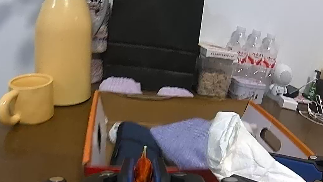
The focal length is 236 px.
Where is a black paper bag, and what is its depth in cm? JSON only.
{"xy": [157, 27], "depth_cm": 62.4}
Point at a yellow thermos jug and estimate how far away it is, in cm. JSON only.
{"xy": [64, 37], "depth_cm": 46.6}
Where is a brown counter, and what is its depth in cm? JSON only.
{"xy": [16, 158], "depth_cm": 32.9}
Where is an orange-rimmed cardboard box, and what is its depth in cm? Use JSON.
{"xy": [92, 132], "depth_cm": 29.9}
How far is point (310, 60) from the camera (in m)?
0.766
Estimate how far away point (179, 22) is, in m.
0.615
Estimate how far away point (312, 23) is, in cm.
70.4
